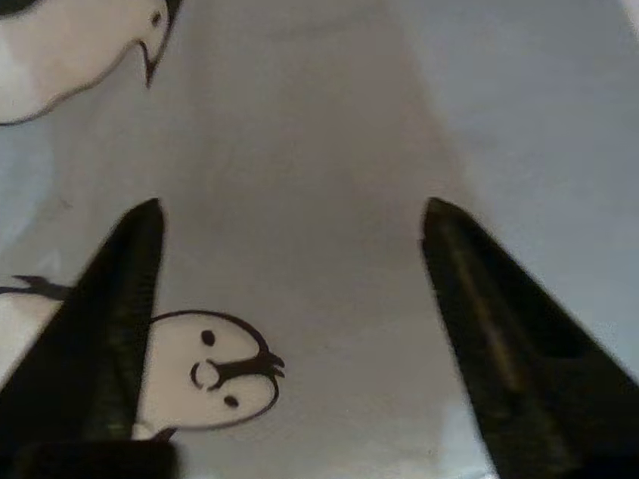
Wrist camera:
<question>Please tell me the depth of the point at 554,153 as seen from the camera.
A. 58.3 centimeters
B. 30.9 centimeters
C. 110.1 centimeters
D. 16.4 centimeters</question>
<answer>B</answer>
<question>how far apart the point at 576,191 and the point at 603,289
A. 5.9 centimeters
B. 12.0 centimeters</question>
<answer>A</answer>
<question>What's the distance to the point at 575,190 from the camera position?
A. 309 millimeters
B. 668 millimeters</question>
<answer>A</answer>
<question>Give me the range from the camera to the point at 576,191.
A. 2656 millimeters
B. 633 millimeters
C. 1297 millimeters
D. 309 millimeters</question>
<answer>D</answer>
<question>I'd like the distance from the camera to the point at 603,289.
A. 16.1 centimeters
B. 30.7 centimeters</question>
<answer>B</answer>
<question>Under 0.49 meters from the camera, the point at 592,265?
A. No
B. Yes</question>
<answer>B</answer>
